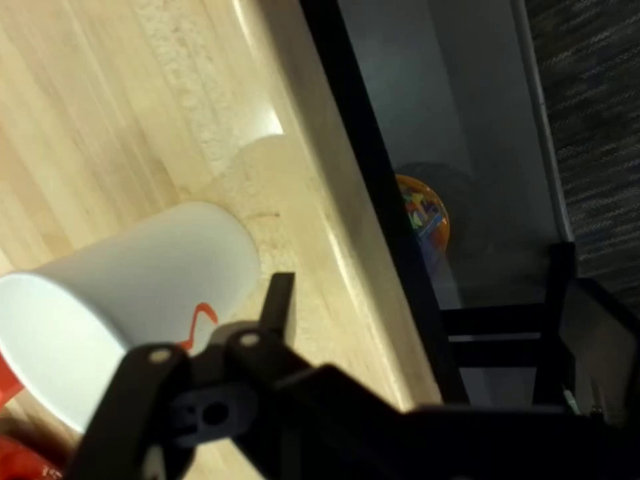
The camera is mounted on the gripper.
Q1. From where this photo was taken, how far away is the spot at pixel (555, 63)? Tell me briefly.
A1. It's 98.4 centimeters away.

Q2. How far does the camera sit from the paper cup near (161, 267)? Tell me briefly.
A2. It's about 19.0 centimeters away.

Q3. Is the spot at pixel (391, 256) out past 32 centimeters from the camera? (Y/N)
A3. N.

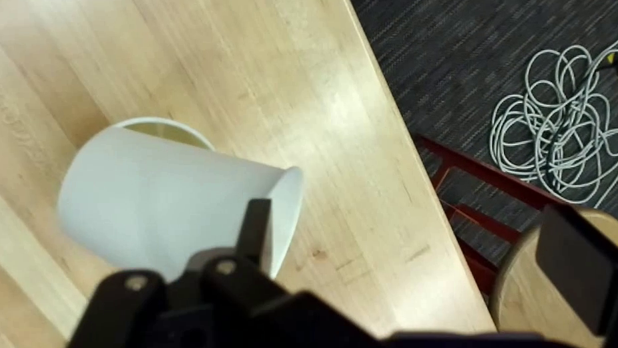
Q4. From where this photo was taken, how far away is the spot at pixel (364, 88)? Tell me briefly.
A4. It's 35.8 centimeters away.

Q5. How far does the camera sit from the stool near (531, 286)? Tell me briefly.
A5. It's about 89.6 centimeters away.

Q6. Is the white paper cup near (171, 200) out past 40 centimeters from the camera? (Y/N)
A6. N.

